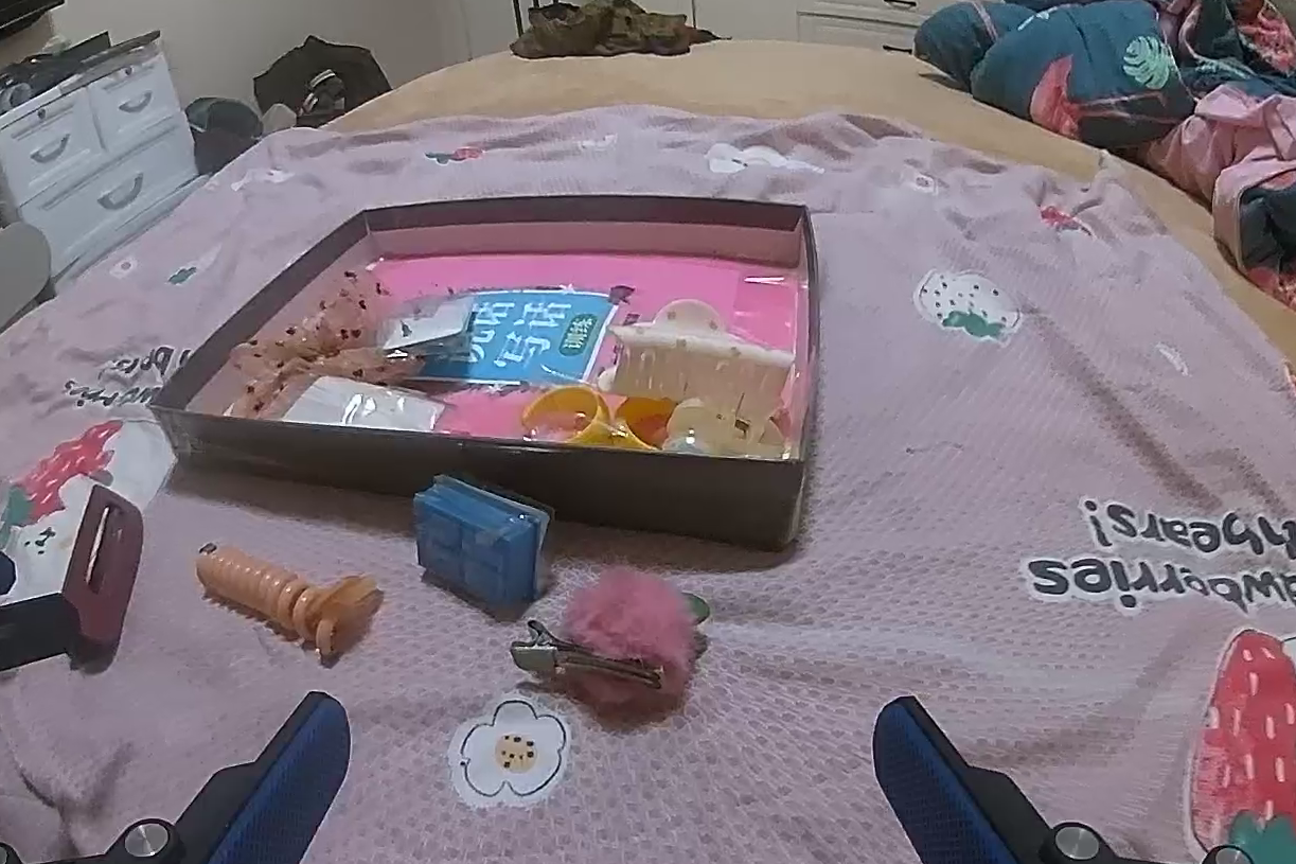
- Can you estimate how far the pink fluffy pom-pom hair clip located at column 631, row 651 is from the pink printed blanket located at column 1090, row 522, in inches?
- Roughly 7.3 inches.
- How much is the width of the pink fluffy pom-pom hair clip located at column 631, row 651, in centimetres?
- Roughly 3.9 centimetres.
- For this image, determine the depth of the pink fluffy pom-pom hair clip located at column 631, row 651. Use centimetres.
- Roughly 16.7 centimetres.
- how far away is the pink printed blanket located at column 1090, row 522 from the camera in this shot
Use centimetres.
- Roughly 20.1 centimetres.
